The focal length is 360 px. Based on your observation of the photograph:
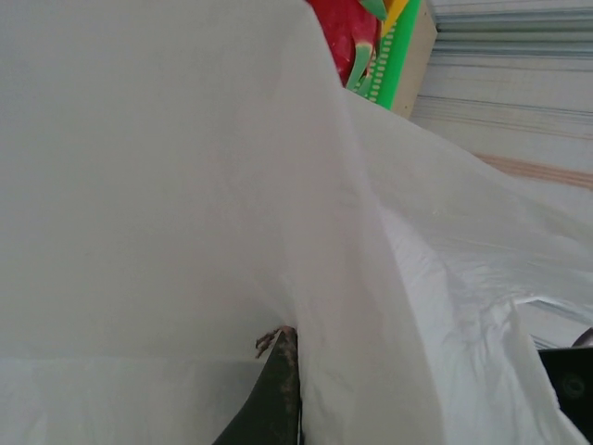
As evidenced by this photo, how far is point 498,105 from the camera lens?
2.334 ft

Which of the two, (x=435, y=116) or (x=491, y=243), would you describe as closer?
(x=491, y=243)

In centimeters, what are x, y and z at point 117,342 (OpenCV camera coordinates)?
(-7.7, 5.3, 15.6)

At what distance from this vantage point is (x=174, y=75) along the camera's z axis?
16.2 cm

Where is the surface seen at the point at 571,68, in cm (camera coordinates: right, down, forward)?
(50.9, -27.8, 65.4)

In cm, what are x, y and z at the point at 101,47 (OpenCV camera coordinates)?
(-8.4, -7.6, 15.7)

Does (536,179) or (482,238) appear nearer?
(482,238)

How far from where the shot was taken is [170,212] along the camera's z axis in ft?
0.535

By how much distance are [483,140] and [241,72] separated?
702 mm

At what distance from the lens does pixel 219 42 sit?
159mm

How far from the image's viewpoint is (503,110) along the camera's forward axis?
0.706 m

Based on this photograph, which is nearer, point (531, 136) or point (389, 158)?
point (389, 158)

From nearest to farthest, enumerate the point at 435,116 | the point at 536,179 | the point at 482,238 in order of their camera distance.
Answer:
1. the point at 482,238
2. the point at 536,179
3. the point at 435,116

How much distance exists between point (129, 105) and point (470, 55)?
0.793 m

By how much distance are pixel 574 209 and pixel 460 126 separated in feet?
0.847

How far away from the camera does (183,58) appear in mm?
161

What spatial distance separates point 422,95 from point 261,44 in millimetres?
738

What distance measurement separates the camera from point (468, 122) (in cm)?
73.9

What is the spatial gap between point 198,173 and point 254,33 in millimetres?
65

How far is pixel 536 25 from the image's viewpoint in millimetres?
668

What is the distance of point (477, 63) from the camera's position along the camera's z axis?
740 mm

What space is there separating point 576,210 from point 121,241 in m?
0.739

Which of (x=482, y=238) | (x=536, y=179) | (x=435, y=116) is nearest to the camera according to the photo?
(x=482, y=238)
